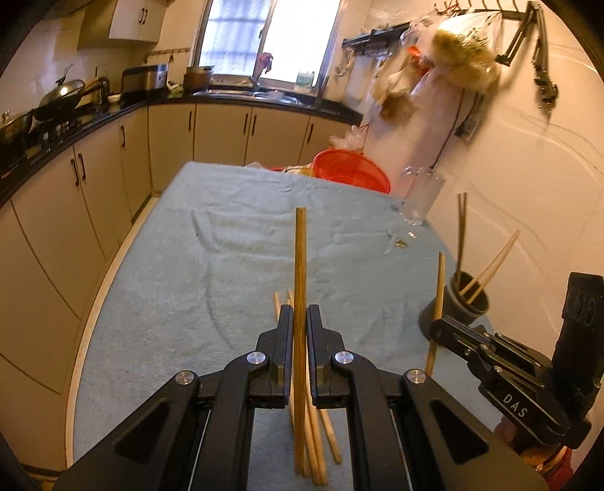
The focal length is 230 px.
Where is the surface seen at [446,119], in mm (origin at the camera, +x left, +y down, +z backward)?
(-511, -459, -590)

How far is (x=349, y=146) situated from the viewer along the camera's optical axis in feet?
4.01

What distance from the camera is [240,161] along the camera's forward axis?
1472 millimetres

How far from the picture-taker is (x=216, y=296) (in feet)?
0.95

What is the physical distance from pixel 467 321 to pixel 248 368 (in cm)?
32.4

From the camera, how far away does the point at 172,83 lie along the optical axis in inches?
50.99

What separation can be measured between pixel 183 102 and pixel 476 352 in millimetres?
1662

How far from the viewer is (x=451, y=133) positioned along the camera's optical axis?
1.977 feet

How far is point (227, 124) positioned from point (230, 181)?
1.04 m

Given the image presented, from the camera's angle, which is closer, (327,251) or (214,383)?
(214,383)

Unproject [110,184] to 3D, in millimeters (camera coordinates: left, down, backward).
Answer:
(1011, -360, -892)

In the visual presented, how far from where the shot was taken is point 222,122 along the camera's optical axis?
1.25 m

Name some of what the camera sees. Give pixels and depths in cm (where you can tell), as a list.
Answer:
- blue-green cloth [226, 257]: 34.1 cm
- wooden chopstick [301, 264]
- clear glass jug [419, 196]
- red basket [350, 170]: 104.4 cm

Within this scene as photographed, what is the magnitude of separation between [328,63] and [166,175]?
1.58 meters

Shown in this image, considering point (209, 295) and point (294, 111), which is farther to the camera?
point (294, 111)

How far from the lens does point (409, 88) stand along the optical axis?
735 mm

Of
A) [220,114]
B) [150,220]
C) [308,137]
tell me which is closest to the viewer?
[150,220]

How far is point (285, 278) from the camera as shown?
34.2 centimetres
